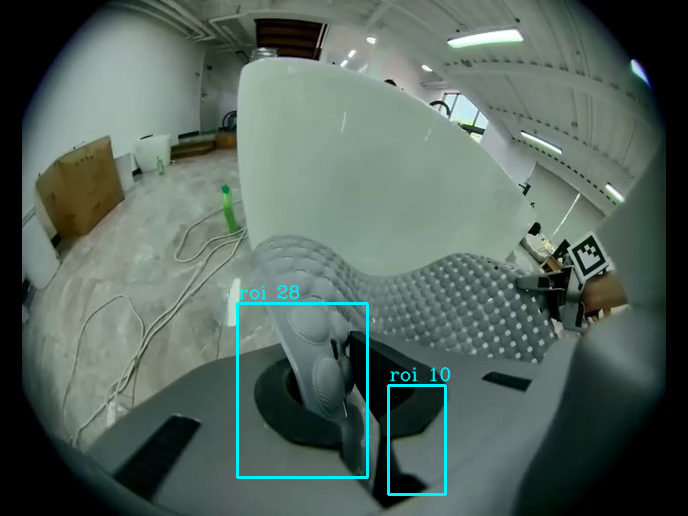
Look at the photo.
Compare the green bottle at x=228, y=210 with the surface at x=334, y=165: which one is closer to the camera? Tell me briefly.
The surface at x=334, y=165, by the look of it.
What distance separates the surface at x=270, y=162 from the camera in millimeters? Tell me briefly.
The surface at x=270, y=162 sits about 202 mm away.
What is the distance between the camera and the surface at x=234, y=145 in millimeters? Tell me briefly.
2016 mm.
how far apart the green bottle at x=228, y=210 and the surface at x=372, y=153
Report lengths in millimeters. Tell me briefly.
About 618 mm.
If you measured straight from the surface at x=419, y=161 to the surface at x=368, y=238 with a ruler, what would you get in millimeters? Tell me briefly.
They're about 194 mm apart.
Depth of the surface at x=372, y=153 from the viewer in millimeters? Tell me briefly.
About 218 mm.
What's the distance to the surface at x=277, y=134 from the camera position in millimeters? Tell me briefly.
Around 173 mm.
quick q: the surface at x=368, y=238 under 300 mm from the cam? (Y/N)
N
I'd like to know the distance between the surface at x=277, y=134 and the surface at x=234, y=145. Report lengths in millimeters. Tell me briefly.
3225 mm or so.
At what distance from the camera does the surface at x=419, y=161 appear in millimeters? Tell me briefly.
Maybe 238 mm.
